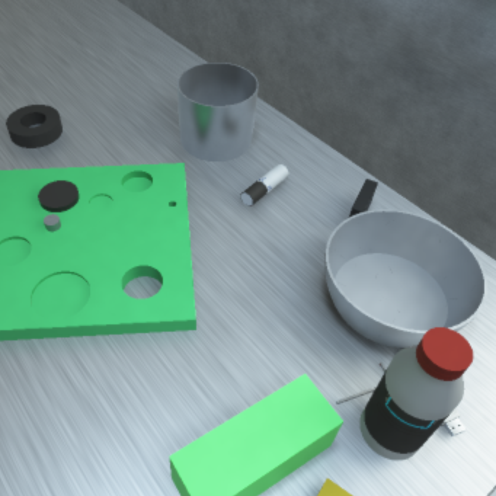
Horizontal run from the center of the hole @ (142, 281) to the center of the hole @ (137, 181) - 14cm
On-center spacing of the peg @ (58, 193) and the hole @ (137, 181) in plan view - 9cm
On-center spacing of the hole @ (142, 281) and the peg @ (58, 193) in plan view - 15cm
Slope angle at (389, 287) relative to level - 0°
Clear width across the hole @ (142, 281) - 4cm
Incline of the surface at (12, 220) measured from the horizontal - 0°
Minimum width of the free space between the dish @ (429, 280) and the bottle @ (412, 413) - 4cm
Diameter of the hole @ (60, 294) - 5cm
